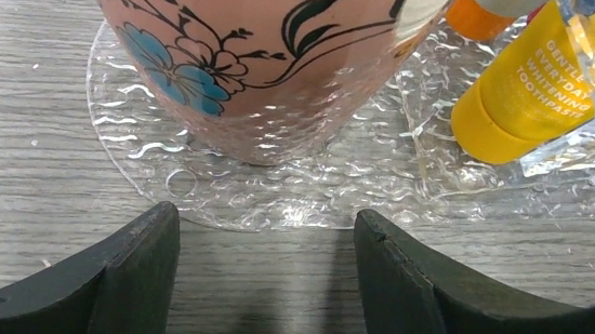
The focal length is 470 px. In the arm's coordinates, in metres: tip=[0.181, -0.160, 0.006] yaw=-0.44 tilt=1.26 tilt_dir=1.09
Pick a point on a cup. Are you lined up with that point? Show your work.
Cup: pixel (270, 27)
Going straight down, the gripper lands at: (264, 222)
Offset right in the picture ≈ -0.008 m
Offset up in the picture ≈ 0.004 m
Picture right, in the arm's axes = (cos(yaw), sin(yaw)) = (cos(-0.44), sin(-0.44)) = (0.905, -0.426)
Picture up, in the arm's axes = (-sin(yaw), cos(yaw)) = (0.426, 0.905)
Move = offset right × picture right + offset up × picture up = -0.008 × (0.905, -0.426) + 0.004 × (0.426, 0.905) = (-0.006, 0.007) m
Goal = tip + move = (0.181, -0.160) + (-0.006, 0.007) = (0.175, -0.153) m
Length of the move = √((-0.006)² + 0.007²) = 0.009 m
Lined up (within 0.02 m)? 0.009 < 0.02, so yes
